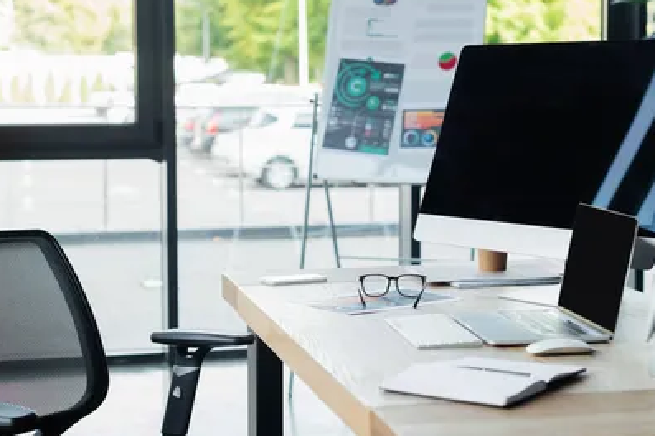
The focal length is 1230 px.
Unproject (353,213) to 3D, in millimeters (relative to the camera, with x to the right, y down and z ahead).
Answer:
(118, -19, 5518)

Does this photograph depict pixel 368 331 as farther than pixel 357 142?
No

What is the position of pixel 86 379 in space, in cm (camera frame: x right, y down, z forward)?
(-50, 33, 256)

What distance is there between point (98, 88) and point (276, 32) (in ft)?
2.66

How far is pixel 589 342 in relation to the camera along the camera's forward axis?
2.09 meters

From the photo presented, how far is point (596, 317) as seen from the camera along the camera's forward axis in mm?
2156

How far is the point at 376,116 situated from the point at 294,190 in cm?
84

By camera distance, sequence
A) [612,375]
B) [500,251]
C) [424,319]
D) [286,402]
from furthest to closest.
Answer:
[286,402] > [500,251] > [424,319] > [612,375]

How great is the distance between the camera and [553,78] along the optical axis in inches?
99.6

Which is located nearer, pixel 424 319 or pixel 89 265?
pixel 424 319

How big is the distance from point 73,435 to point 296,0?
2.16 meters

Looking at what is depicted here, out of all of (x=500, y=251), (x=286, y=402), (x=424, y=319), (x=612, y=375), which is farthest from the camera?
(x=286, y=402)

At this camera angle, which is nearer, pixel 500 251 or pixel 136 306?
pixel 500 251

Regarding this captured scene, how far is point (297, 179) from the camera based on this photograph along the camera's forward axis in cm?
545

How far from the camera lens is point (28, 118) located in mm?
5157

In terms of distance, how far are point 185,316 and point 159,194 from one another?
55 cm

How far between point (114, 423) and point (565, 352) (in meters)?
2.68

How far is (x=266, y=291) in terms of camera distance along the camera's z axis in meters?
2.63

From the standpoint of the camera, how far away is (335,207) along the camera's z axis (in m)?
5.52

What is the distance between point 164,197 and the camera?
5335 mm

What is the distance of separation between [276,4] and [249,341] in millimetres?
3018

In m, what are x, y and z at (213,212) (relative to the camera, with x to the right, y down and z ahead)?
(-0.50, -0.03, 5.42)

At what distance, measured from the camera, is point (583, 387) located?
5.88ft
